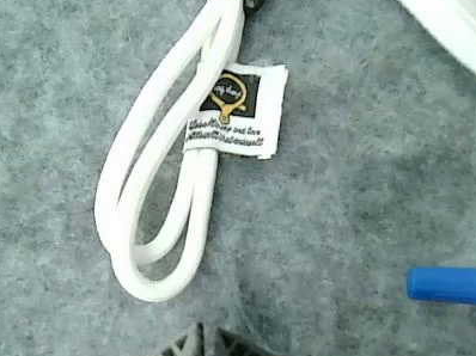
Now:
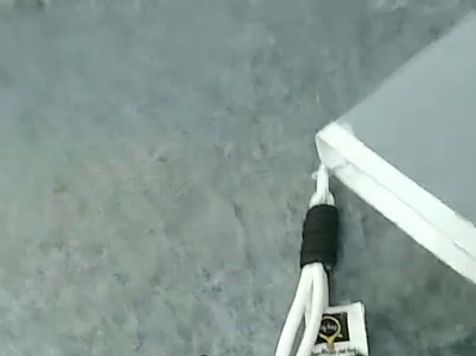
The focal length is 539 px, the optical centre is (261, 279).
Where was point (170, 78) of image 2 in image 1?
out of view
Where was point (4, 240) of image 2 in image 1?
out of view
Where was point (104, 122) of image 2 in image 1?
out of view
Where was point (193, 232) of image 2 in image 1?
out of view
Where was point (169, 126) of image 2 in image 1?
out of view
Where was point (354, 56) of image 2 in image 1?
out of view
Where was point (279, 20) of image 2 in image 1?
out of view
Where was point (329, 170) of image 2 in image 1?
out of view
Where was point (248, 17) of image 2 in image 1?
out of view
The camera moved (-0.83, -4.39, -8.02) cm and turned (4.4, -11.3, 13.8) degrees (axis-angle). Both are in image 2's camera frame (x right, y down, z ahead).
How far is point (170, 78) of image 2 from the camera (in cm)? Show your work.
In image 1: out of view, so can't triangulate
Depth ≈ 29.9 cm
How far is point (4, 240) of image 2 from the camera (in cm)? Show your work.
In image 1: out of view, so can't triangulate
Depth ≈ 29.5 cm
